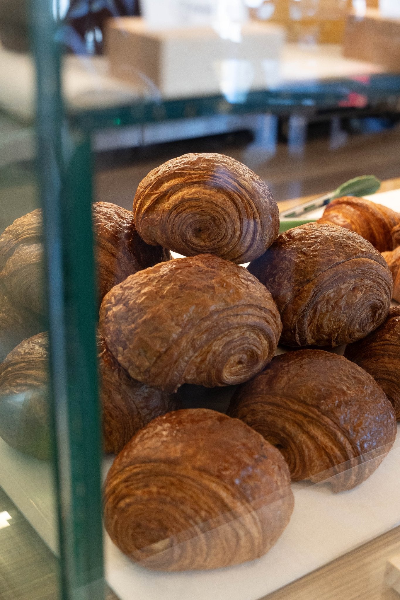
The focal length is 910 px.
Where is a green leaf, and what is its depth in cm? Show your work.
Pixel: (358, 186)
Endpoints: (333, 192), (380, 182)
Size in pixels = sqrt((380 - 333)^2 + (192 - 182)^2) = 48 px
Real size: about 5.2 cm
Depth = focal length * real size / size in pixels = 910 * 5.2 / 48 = 98.6 cm
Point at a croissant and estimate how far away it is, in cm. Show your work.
Pixel: (197, 493)
Endpoints: (104, 502), (289, 484)
Size in pixels = sqrt((289 - 104)^2 + (502 - 484)^2) = 186 px
Real size: about 9.7 cm
Depth = focal length * real size / size in pixels = 910 * 9.7 / 186 = 47.5 cm
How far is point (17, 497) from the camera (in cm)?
51.1
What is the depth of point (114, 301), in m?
0.512
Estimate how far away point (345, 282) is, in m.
0.585
